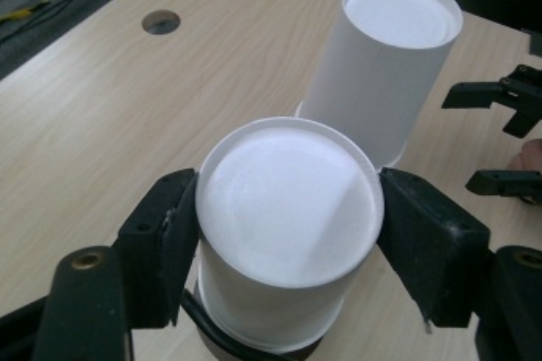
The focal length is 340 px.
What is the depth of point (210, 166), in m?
0.10
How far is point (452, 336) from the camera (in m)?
0.27
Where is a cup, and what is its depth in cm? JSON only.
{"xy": [397, 26], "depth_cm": 14.7}
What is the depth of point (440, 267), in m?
0.07
